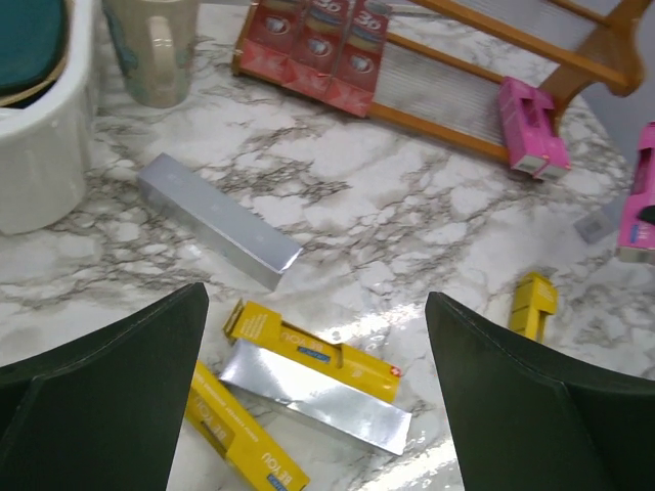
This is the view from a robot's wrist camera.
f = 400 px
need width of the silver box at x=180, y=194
5.2cm
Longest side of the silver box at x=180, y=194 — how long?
16.5cm
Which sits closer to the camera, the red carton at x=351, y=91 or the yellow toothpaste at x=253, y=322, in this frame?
the yellow toothpaste
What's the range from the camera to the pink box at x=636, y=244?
37.5cm
